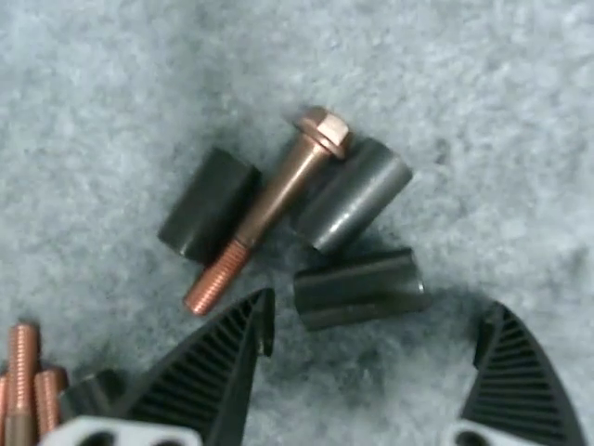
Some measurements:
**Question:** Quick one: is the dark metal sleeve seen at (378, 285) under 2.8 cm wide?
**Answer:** Yes

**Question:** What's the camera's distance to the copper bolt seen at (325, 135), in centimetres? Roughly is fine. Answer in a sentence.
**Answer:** Looking through the camera, the copper bolt seen at (325, 135) is about 12 cm away.

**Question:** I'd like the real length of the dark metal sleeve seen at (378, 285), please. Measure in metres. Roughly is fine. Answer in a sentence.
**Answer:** A ruler laid along the dark metal sleeve seen at (378, 285) would read about 0.03 m.

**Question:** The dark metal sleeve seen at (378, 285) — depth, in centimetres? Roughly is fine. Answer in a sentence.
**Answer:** The dark metal sleeve seen at (378, 285) appears at a camera distance of 11 cm.

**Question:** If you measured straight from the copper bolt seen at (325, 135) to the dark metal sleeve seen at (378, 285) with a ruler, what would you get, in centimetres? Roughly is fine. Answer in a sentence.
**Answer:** Taking depth into account, the copper bolt seen at (325, 135) and the dark metal sleeve seen at (378, 285) are 4 cm apart.

